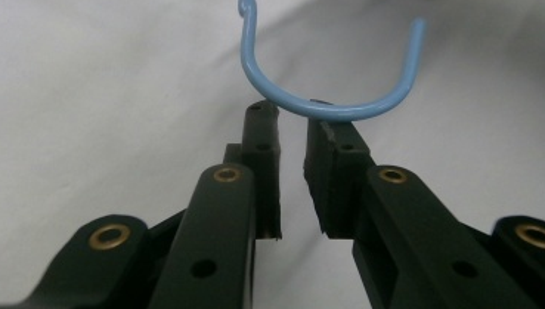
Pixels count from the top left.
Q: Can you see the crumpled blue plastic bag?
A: no
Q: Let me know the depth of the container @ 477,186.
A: not visible
